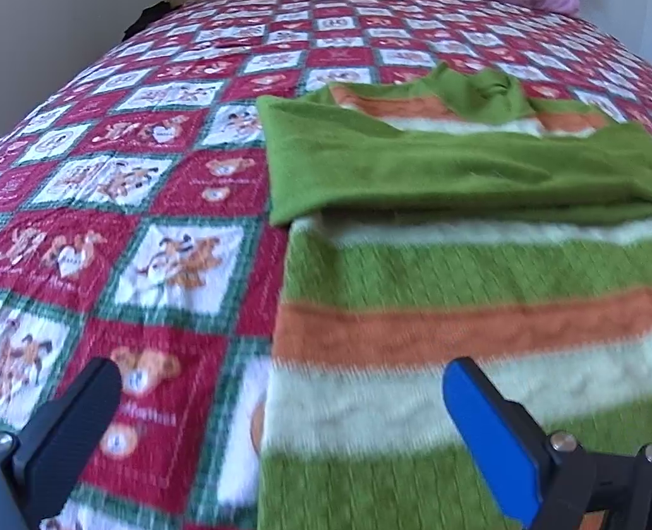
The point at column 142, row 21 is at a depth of 126.7 cm.
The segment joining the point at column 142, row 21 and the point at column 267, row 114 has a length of 151.0 cm.
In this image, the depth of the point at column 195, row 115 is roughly 36.4 cm.
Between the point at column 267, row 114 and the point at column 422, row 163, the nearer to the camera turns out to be the point at column 422, row 163.
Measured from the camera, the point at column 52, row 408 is 7.1 cm away.
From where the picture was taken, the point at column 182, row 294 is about 20.0 cm away.
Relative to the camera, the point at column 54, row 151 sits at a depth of 33.6 cm.
